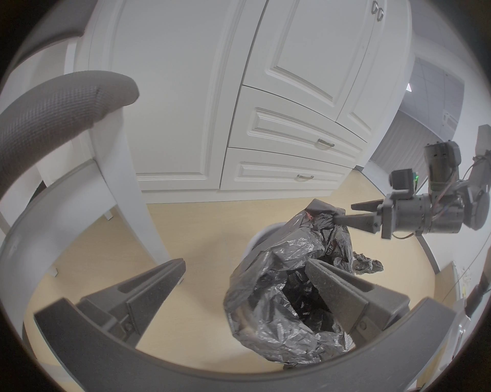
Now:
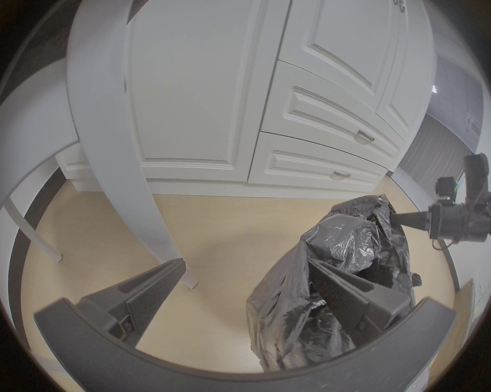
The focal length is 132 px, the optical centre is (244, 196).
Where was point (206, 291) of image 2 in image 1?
[191, 285]
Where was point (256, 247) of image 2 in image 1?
[230, 245]
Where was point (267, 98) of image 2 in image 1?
[233, 119]
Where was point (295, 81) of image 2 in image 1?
[257, 102]
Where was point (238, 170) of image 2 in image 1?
[211, 180]
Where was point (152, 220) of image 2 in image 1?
[153, 234]
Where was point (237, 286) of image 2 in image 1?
[216, 278]
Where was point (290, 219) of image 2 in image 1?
[259, 218]
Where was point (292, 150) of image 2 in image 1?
[257, 160]
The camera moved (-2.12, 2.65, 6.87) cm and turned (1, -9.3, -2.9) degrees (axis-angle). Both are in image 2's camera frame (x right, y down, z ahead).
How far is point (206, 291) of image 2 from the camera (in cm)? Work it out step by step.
Match in image 1: (191, 285)
Lens distortion: too large to triangulate
Depth ≈ 26.9 cm
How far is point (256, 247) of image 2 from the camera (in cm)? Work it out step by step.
Match in image 1: (230, 245)
Lens distortion: small
Corrected for the turn = (230, 245) rotated by (-1, 9.3, 2.9) degrees = (249, 247)
Shift in x = 249 − 256 = -7 px, too small to triangulate
Depth ≈ 38.0 cm
